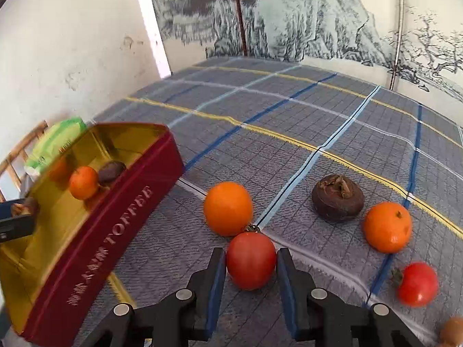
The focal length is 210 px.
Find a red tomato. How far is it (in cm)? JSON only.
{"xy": [251, 257], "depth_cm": 11.2}
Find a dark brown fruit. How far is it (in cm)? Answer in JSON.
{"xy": [338, 198], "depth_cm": 14.3}
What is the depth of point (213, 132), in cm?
25.2
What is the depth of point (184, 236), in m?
0.16
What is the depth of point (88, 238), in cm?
11.5
